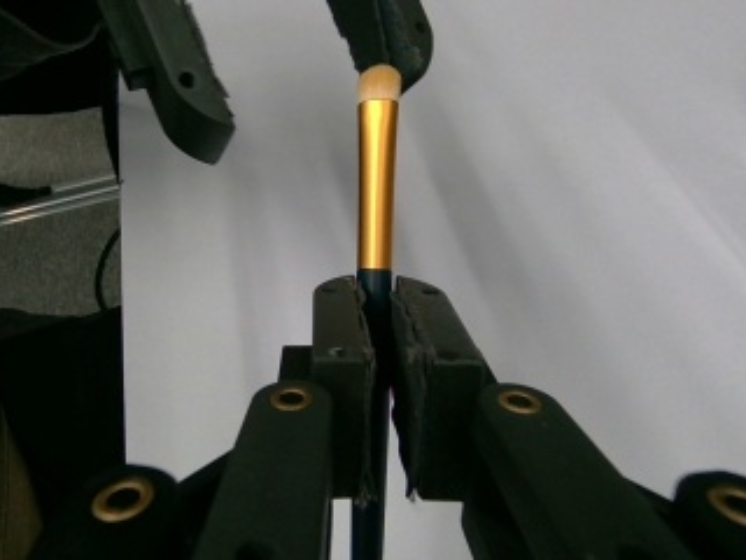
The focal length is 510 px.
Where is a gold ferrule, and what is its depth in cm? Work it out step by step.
Pixel: (376, 110)
Edges: (378, 101), (378, 269)
Apparent span = 269 − 101 = 168 px
True span ≈ 2.9 cm
Depth = focal length × true span ÷ apparent span = 510 × 2.9 ÷ 168 = 8.8 cm
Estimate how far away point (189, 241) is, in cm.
26.1
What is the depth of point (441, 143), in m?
0.276
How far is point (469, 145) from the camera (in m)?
0.273
